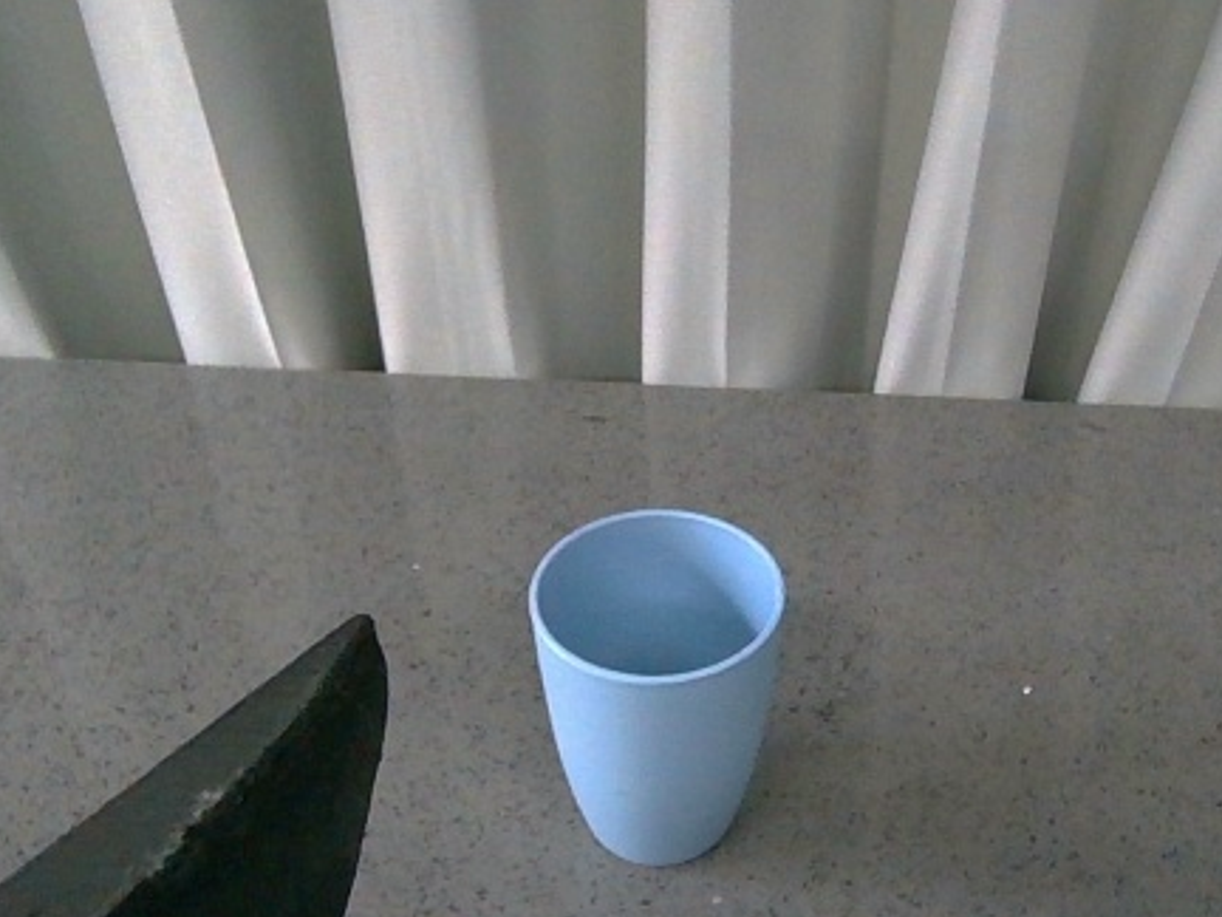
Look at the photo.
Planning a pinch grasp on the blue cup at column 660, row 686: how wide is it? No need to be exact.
I'd say 7 centimeters.
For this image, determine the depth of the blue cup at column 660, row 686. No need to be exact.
31 centimeters from the camera.
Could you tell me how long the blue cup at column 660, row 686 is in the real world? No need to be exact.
12 centimeters.
